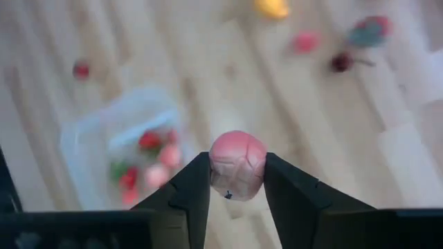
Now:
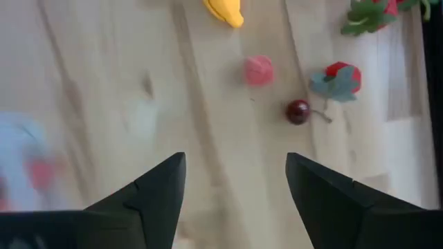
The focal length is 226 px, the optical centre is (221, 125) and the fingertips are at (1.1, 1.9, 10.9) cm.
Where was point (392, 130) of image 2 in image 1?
[439, 58]
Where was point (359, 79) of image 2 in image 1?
[386, 23]
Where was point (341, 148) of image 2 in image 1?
[390, 84]
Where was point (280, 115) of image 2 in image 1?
[329, 68]
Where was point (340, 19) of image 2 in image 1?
out of view
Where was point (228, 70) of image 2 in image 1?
[283, 46]
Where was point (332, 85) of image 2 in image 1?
[365, 36]
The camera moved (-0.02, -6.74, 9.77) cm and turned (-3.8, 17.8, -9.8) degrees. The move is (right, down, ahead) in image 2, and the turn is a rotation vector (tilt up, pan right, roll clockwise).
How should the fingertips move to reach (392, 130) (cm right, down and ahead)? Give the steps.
In image 1: (439, 58)
Lens distortion: small
Without the rotation = (439, 58) rotated by (3.8, -17.8, 9.8) degrees = (341, 83)
Parallax in x = 341 - 392 = -51 px
Pixels from centre = 341 - 221 = 120 px
Depth = (focal length * move right - pixels from centre * move ahead) / parallax = (226 * (-0.02) - 120 * 9.77) / (-51) = (-4.52 - 1172.4) / (-51) = -1176.92 / (-51) = 23.1 cm
Right of the camera: about 17.8 cm
Down from the camera: about 0.6 cm
From the fingertips = (right, down, depth) - fingertips = (17.8, 0.6, 23.1) - (1.1, 1.9, 10.9) = (16.7, -1.3, 12.2) cm
Would the fingertips close on that exact spot? no
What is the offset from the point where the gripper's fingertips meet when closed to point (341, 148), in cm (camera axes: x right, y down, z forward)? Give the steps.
In image 1: (390, 84)
Lens distortion: small
Without the rotation = (390, 84) rotated by (3.8, -17.8, 9.8) degrees = (305, 96)
Parallax in y = 96 - 148 = -52 px
Pixels from centre = 96 - 125 = -29 px
Depth = (focal length * move down - pixels from centre * move ahead) / parallax = (226 * (-6.74) - (-29) * 9.77) / (-52) = (-1523.24 - (-283.33)) / (-52) = -1239.91 / (-52) = 23.8 cm
Right of the camera: about 12.8 cm
Down from the camera: about 2.5 cm
From the fingertips = (right, down, depth) - fingertips = (12.8, 2.5, 23.8) - (1.1, 1.9, 10.9) = (11.7, 0.6, 12.9) cm
Would the fingertips close on that exact spot? no
